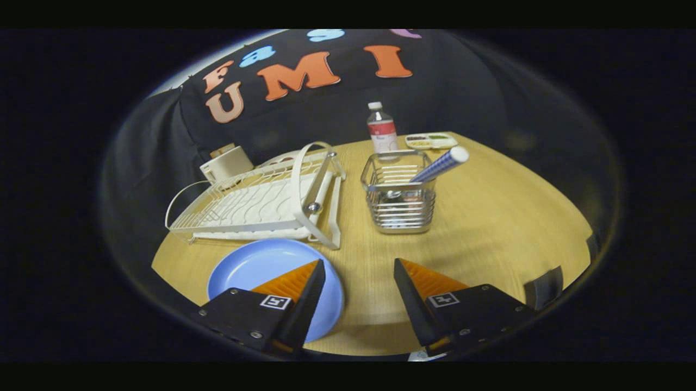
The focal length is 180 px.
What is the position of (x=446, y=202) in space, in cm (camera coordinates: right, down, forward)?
(15.3, -0.1, 26.3)

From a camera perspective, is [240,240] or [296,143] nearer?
[240,240]

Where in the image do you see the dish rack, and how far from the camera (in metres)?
(261, 201), 0.401 metres

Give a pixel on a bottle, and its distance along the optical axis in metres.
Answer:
(382, 130), 0.370 metres

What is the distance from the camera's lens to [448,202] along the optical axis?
0.855ft

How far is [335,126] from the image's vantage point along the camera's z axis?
645 millimetres

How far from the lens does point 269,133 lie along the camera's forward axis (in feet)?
2.17

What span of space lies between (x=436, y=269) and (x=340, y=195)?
0.24 m

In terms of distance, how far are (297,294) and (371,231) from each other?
0.565 feet

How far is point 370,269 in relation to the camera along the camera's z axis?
197mm

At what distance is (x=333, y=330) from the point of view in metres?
0.14

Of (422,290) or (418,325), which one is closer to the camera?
(418,325)

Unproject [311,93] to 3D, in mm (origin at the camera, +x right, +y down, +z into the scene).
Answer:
(-160, -482, 547)

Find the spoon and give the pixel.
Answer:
[441,165]

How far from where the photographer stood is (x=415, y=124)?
2.051 ft

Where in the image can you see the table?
(489, 217)

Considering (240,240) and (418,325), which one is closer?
(418,325)

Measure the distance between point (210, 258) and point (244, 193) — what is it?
0.27 metres

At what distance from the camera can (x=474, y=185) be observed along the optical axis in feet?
0.92

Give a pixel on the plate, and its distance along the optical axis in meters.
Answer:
(255, 269), 0.212 meters

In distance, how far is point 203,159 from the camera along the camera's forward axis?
2.382 feet

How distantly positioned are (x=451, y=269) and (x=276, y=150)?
0.80 meters

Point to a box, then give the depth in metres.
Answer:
(225, 163), 0.524 metres
